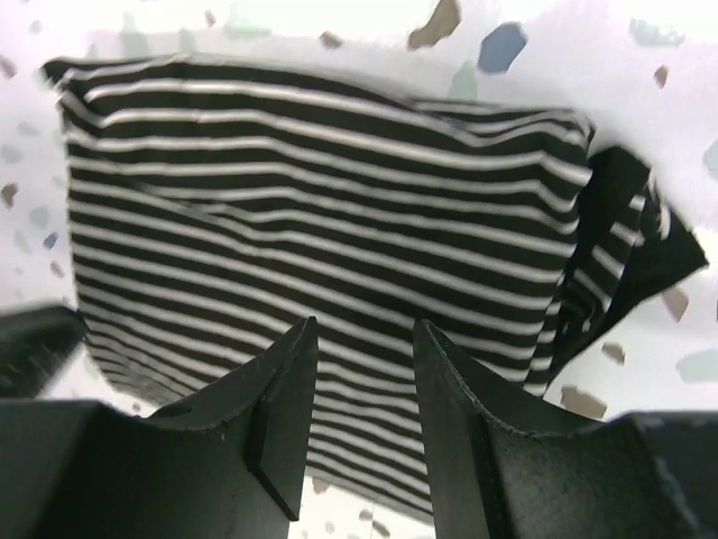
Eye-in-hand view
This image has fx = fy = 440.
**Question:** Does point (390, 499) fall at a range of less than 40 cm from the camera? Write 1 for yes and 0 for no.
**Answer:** 1

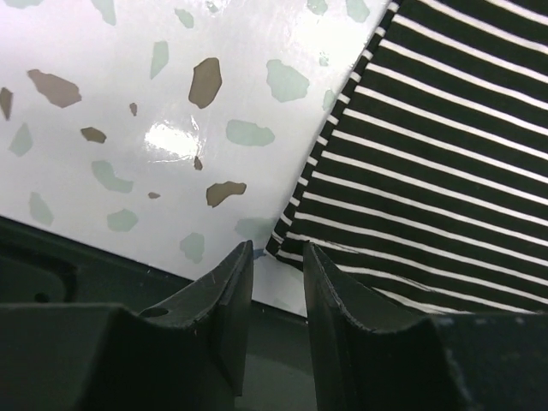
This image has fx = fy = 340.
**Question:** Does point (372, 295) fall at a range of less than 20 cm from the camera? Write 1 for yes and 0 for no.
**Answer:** 1

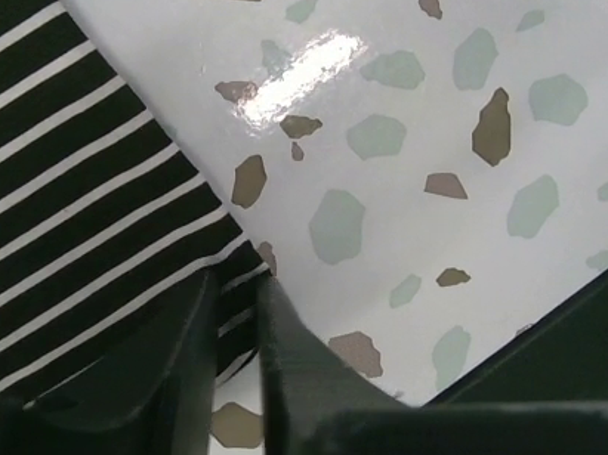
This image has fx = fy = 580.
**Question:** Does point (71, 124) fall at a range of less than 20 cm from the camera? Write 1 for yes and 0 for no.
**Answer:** 1

